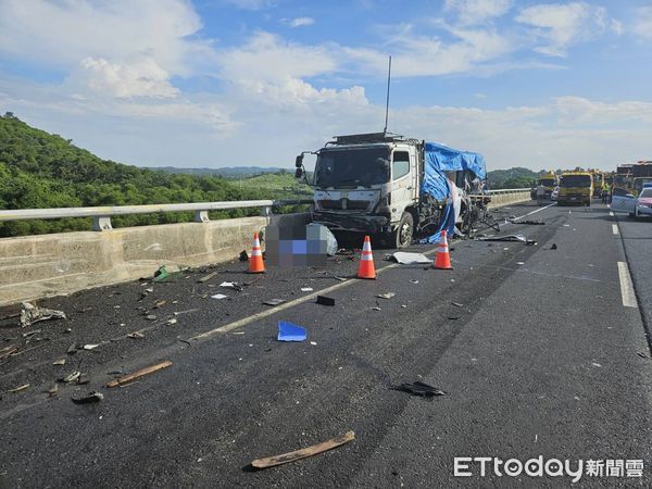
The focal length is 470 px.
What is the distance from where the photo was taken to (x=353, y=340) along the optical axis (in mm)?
4812

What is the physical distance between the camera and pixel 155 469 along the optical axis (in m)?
2.65

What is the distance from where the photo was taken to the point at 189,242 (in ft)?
29.2

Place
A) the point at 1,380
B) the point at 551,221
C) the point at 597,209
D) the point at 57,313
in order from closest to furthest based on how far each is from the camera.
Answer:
the point at 1,380, the point at 57,313, the point at 551,221, the point at 597,209

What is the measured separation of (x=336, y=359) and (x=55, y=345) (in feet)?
9.08

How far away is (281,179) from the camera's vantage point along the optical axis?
2461cm

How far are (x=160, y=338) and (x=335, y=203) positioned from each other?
698cm

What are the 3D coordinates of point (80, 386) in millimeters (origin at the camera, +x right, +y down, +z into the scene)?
(-1937, 1121, 3709)

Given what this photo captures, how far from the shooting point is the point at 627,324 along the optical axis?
5.46 metres

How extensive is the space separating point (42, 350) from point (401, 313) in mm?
3899

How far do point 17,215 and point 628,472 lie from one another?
6.79 meters

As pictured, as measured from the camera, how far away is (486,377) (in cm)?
393

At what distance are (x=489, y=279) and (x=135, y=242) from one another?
5968 millimetres

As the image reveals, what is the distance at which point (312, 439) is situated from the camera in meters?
2.97

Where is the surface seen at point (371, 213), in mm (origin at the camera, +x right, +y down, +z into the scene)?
(1037, -712, 10789)

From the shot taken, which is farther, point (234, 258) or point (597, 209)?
point (597, 209)

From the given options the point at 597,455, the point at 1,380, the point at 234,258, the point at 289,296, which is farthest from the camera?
the point at 234,258

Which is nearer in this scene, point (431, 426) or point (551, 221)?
point (431, 426)

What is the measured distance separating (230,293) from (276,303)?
0.94 meters

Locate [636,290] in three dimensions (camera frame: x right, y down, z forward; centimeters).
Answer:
(477, 71, 722)

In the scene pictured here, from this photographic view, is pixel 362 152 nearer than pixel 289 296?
No

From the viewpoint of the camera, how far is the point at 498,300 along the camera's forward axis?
258 inches

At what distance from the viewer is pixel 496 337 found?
4.95 m
